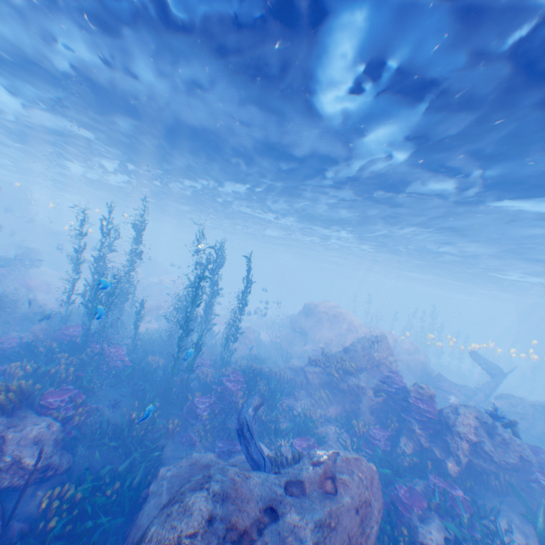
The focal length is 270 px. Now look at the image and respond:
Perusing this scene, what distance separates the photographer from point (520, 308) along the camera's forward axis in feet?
152

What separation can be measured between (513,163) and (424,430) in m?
10.8

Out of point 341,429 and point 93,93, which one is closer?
point 341,429

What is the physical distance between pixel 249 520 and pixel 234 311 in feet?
33.2

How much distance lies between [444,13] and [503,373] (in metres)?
23.7

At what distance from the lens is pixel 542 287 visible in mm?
31234

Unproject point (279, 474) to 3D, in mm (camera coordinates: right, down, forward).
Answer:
(172, 4792, 6457)

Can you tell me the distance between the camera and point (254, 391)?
12.2 meters

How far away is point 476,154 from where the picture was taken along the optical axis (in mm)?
10555

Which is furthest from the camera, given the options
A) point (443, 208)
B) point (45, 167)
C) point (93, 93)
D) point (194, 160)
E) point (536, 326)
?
point (536, 326)

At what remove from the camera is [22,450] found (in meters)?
6.52

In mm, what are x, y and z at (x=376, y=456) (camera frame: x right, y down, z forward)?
(4037, 7103, 10547)

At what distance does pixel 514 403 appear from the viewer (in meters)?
16.5

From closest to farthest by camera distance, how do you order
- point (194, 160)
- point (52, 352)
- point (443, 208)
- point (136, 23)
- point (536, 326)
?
point (136, 23) < point (52, 352) < point (443, 208) < point (194, 160) < point (536, 326)

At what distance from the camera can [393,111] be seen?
9.33 meters

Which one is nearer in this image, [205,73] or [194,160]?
[205,73]

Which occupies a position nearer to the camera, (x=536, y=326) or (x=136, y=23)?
(x=136, y=23)

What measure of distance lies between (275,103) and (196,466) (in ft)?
40.4

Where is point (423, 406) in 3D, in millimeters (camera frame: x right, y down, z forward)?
(5668, 5030, 10219)

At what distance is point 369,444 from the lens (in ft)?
35.5

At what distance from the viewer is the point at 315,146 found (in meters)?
12.7

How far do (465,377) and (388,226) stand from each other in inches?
956

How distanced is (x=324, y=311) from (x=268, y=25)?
20.5m
